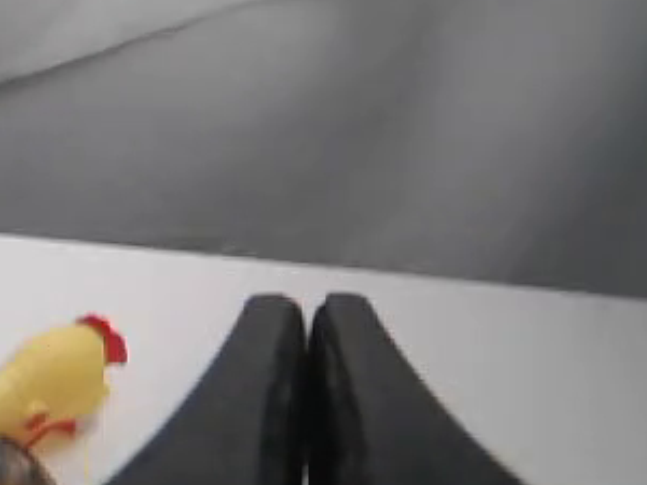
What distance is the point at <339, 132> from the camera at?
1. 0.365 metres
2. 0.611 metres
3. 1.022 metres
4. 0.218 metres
3
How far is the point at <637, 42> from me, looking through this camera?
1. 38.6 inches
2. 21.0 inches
1
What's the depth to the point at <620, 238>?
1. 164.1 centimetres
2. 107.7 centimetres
2
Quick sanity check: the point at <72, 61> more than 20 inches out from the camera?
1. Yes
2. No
1
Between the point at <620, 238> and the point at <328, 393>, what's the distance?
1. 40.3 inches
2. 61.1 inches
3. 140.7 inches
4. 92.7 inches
1
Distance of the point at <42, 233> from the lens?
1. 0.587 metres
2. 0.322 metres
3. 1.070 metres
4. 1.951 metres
3
